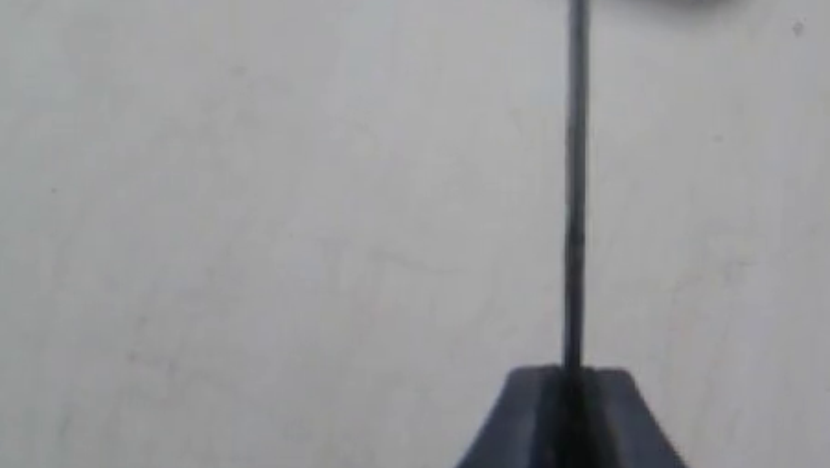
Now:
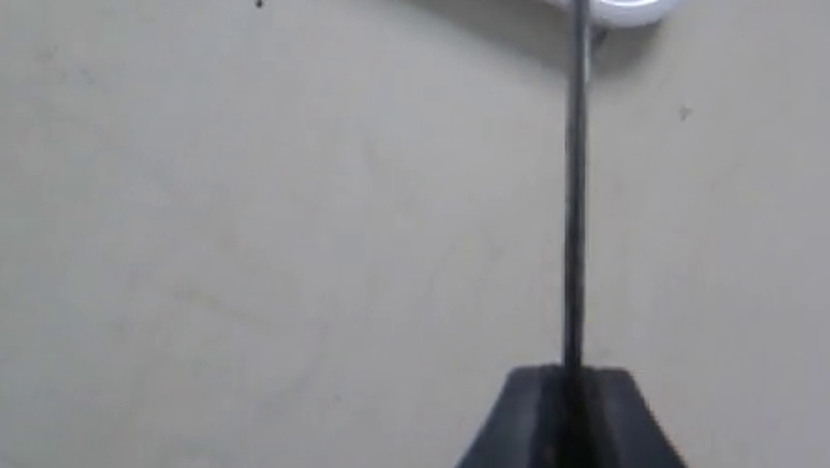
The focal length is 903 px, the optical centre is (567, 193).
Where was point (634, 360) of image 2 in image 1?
[773, 271]
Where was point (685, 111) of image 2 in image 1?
[800, 28]
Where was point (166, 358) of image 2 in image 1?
[368, 310]
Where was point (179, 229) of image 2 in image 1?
[362, 201]
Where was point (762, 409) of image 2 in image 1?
out of view
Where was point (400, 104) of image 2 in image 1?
[531, 63]
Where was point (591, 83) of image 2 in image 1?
[704, 14]
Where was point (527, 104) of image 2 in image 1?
[646, 45]
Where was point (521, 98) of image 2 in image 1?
[640, 41]
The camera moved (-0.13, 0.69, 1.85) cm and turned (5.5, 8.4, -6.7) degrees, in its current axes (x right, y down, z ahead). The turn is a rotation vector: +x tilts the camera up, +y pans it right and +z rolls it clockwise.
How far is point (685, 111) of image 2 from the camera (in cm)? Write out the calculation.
Match in image 1: (800, 28)
Lens distortion: small
Without the rotation = (800, 28) rotated by (-5.5, -8.4, 6.7) degrees = (673, 139)
Parallax in y = 139 − 111 = 28 px
Pixels from centre = 139 − 193 = -54 px
Depth = (focal length × move down − pixels from centre × move ahead) / parallax = (903 × 0.69 − (-54) × 1.85) / 28 = (623.07 − (-99.9)) / 28 = 722.97 / 28 = 25.8 cm
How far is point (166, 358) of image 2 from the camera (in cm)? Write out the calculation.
Match in image 1: (368, 310)
Lens distortion: small
Without the rotation = (368, 310) rotated by (-5.5, -8.4, 6.7) degrees = (200, 373)
Parallax in x = 200 − 166 = 34 px
Pixels from centre = 200 − 567 = -367 px
Depth = (focal length × move right − pixels from centre × move ahead) / parallax = (903 × (-0.13) − (-367) × 1.85) / 34 = (-117.39 − (-678.95)) / 34 = 561.56 / 34 = 16.5 cm
